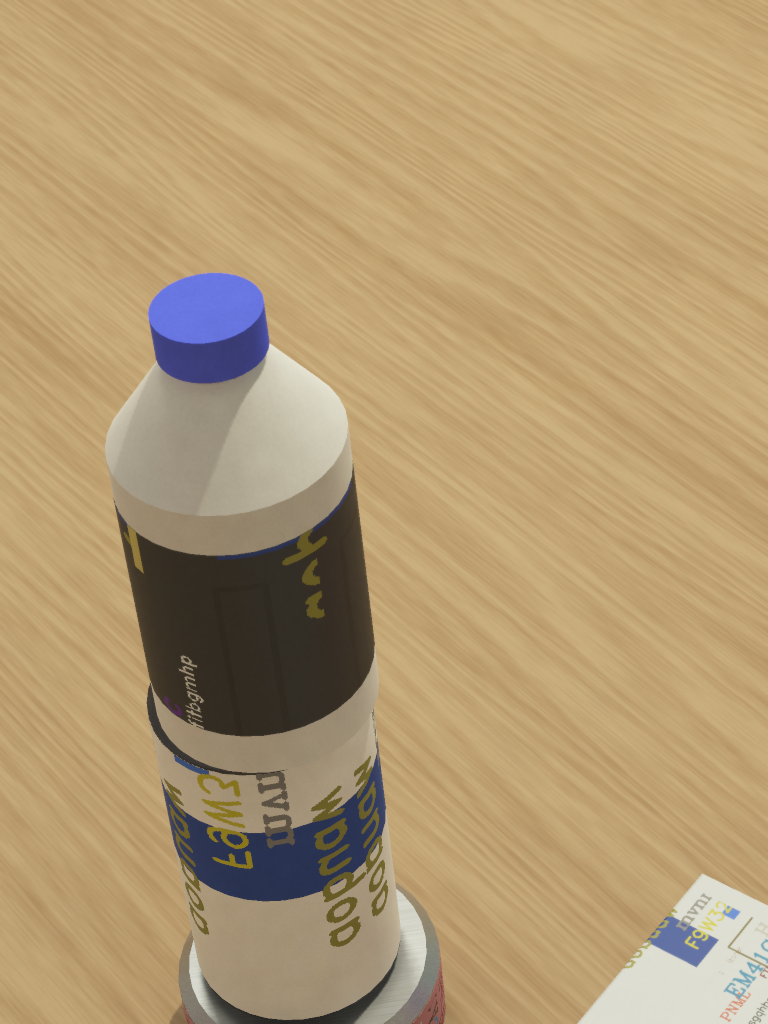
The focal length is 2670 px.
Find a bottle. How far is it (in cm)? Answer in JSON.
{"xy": [242, 537], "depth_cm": 69.6}
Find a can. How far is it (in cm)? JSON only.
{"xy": [285, 876], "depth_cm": 79.0}
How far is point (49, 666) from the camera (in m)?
1.021
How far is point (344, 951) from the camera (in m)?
0.820
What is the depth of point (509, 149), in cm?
125.9
